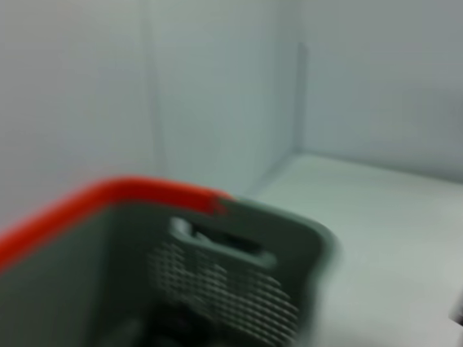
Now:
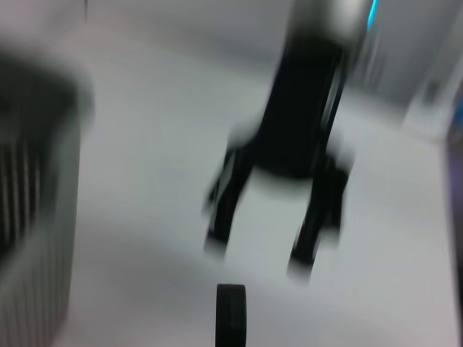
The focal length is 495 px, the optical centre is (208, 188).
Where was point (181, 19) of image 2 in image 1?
[394, 118]
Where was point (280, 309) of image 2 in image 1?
out of view
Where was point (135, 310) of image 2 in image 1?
out of view
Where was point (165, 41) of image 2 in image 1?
[379, 140]
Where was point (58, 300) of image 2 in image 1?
out of view
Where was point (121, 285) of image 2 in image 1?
out of view
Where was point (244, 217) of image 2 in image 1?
out of view
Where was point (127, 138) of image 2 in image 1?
[353, 236]
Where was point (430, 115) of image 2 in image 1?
out of view
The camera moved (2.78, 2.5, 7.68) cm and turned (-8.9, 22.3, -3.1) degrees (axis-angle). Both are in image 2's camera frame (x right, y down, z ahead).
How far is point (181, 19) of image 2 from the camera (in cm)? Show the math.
Same point in image 1: (394, 118)
Lens distortion: small
Without the rotation = (394, 118) rotated by (8.9, -22.3, 3.1) degrees = (201, 49)
Disparity in y = 49 - 19 = 30 px
Pixels from centre = 49 - 188 = -139 px
Depth = (focal length * move down - pixels from centre * move ahead) / disparity = (495 * 2.5 - (-139) * 7.68) / 30 = (1237.5 - (-1067.52)) / 30 = 2305.02 / 30 = 76.8 cm
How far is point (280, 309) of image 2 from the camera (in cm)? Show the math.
Same point in image 1: out of view, so can't triangulate
Estimated depth: about 49.8 cm
